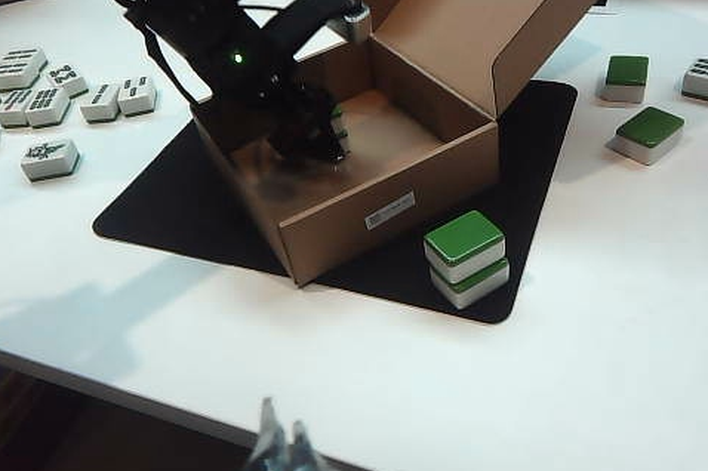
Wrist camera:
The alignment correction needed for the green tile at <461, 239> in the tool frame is 3.0 inches to the right and 7.1 inches down.
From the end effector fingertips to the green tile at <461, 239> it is 13.9 inches.
